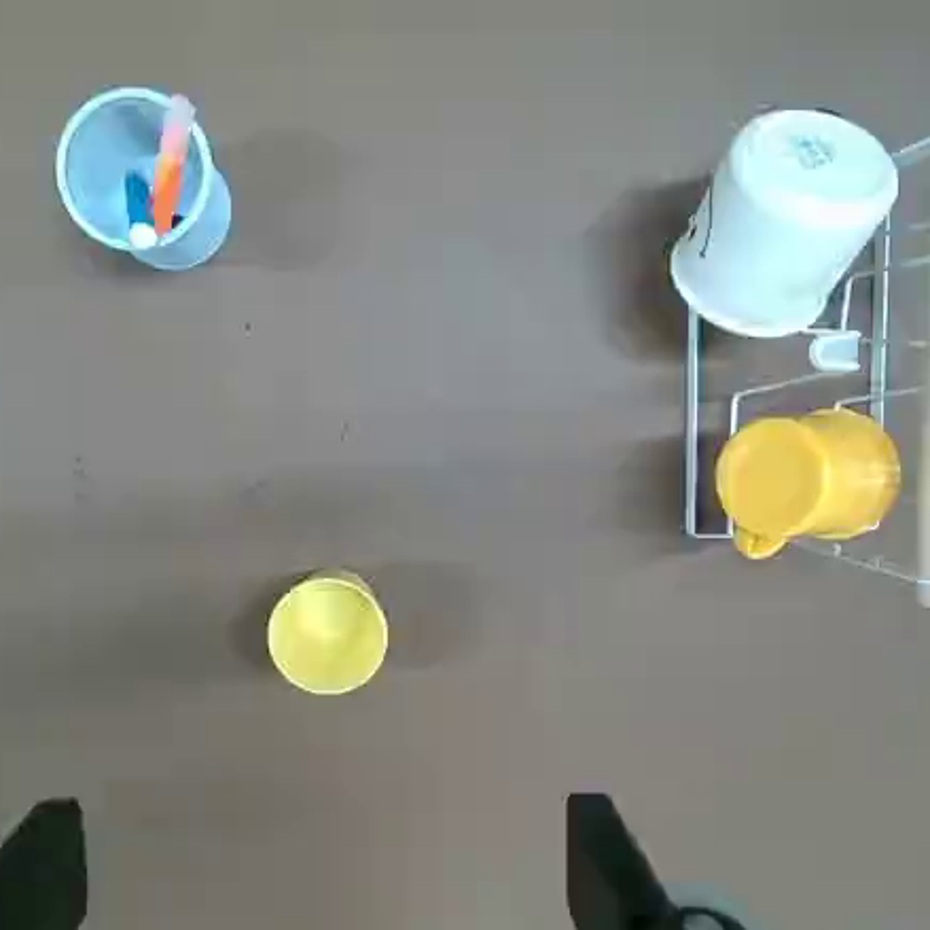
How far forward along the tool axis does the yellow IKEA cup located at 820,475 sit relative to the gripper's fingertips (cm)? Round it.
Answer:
27
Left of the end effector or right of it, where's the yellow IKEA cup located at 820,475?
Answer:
right
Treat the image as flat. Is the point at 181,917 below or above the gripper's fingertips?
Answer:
below
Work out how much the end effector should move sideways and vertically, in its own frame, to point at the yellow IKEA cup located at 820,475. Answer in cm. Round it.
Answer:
right: 24, up: 4
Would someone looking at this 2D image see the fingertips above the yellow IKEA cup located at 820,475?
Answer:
no
